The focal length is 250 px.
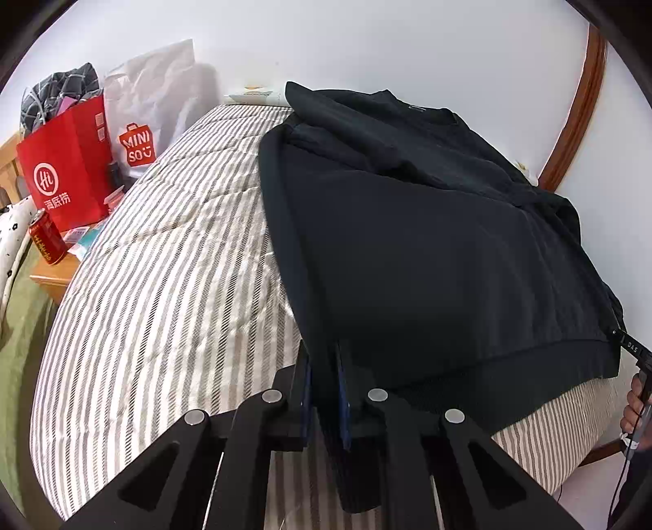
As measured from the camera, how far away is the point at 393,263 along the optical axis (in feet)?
0.53

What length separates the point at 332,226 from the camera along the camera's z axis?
0.17 m

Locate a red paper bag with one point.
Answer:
[65,171]

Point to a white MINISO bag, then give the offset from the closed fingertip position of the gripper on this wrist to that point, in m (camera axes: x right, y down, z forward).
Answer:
(151,118), offset (-0.314, -0.337, 0.177)

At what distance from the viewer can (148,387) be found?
9.4 cm

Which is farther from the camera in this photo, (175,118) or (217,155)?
(175,118)

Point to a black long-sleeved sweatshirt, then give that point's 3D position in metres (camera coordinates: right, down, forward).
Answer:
(428, 252), at (0.077, -0.021, 0.171)

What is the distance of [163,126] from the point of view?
0.34 metres

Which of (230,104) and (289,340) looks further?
(230,104)

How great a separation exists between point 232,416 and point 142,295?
0.10 metres

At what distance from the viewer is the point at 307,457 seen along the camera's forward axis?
93 mm

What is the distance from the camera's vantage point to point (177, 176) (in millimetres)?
206

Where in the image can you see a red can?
[47, 240]

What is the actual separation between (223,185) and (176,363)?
0.528 ft

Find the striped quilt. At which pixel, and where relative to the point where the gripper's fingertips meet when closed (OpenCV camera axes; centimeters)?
(163,264), offset (-10.3, -4.6, 1.0)

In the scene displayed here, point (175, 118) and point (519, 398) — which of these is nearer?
point (519, 398)

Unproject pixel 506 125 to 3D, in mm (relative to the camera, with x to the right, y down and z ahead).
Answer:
(463, -391, 406)

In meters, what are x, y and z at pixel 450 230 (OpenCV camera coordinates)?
(0.108, -0.043, 0.189)

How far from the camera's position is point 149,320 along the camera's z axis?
115 mm

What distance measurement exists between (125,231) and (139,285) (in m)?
0.06

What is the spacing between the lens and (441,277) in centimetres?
16.0
